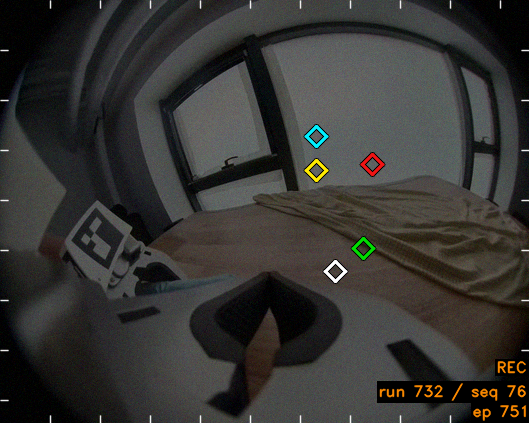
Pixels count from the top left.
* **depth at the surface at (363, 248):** 19.0 cm
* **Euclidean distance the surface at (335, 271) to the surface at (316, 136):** 80.2 cm
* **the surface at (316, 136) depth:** 70.1 cm
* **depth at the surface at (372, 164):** 66.6 cm
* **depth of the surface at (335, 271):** 17.1 cm
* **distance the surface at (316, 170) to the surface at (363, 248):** 71.2 cm
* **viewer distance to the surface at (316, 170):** 79.4 cm
